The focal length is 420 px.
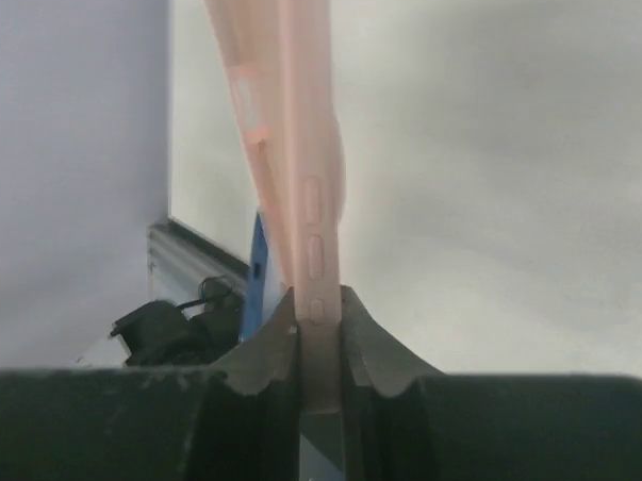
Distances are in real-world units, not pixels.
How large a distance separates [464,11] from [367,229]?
0.597 feet

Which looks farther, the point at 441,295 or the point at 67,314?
the point at 67,314

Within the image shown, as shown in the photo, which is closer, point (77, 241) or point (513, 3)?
point (513, 3)

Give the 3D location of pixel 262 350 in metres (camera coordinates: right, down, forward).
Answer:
(-0.012, 0.023, 0.088)

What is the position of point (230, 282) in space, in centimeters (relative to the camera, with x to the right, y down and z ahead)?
(-12.1, 5.7, 55.9)

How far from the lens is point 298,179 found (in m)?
0.104

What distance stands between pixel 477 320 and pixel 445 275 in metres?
0.041

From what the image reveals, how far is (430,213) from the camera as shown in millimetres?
324

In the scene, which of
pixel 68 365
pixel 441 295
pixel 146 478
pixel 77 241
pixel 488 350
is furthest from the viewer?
pixel 68 365

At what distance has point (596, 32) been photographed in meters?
0.231

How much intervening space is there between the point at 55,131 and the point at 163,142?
16.1 cm

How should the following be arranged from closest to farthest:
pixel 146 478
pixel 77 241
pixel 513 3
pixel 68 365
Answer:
1. pixel 146 478
2. pixel 513 3
3. pixel 77 241
4. pixel 68 365

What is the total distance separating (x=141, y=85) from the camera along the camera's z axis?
66.0 cm

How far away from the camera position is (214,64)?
0.520 meters

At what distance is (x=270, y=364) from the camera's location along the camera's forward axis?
8.0 cm

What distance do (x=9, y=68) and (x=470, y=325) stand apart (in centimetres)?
63.7

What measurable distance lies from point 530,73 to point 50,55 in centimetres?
60.7

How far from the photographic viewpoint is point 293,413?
8.6cm

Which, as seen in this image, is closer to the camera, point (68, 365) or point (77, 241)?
point (77, 241)

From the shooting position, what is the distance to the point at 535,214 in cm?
26.8

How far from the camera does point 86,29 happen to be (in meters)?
0.587

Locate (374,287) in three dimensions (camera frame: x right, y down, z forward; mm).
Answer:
(48, 43, 377)

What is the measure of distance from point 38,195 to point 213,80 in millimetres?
322
